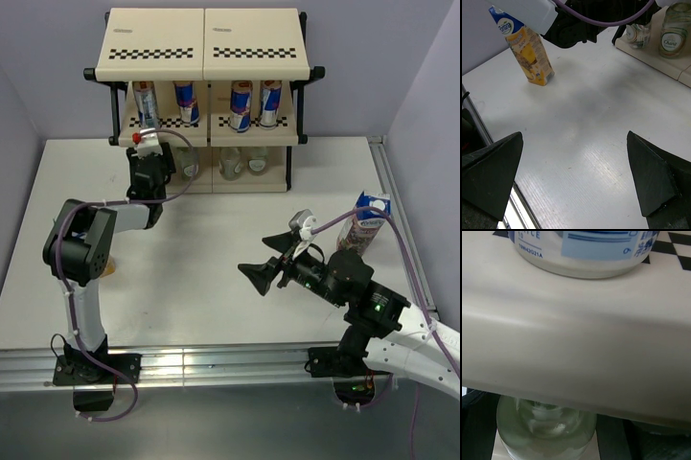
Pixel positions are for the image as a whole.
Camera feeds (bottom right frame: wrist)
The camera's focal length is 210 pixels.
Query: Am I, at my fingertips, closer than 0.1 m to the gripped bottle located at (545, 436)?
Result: Yes.
